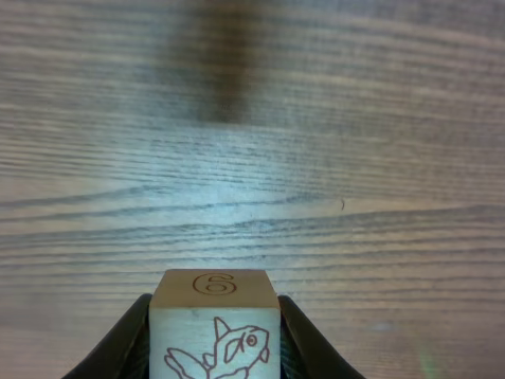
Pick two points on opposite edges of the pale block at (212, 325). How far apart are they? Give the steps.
Real size ≈ 3.0 cm
Edges: (149, 325), (280, 325)
Size in the image = 280 - 149 = 131 px
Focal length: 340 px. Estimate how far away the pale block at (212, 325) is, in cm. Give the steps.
Distance = focal length · real size / size in the image = 340 · 3.0 / 131 = 7.8 cm
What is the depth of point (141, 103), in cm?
13.8
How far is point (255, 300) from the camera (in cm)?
8.1
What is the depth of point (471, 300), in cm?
19.5
